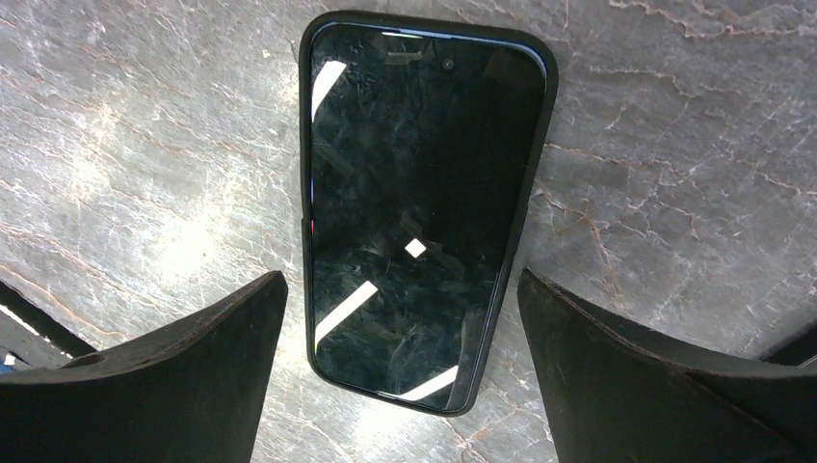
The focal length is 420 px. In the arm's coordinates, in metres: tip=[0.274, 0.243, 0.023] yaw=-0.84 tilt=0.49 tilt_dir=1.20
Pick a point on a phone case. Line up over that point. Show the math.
Phone case: pixel (389, 21)
Where the gripper would land: (404, 275)
Gap right in the picture: about -0.002 m
Gap up in the picture: about 0.084 m
Picture right, in the arm's axes = (cos(yaw), sin(yaw)) = (cos(-0.84), sin(-0.84)) = (0.667, -0.745)
Picture up, in the arm's axes = (-sin(yaw), cos(yaw)) = (0.745, 0.667)
Move = gap right * picture right + gap up * picture up = -0.002 * (0.667, -0.745) + 0.084 * (0.745, 0.667) = (0.061, 0.058) m
Goal = tip + move = (0.274, 0.243) + (0.061, 0.058) = (0.335, 0.301) m
Length of the move = sqrt(0.061^2 + 0.058^2) = 0.084 m
Lined up before the move (within 0.02 m)? 0.084 >= 0.02, so no
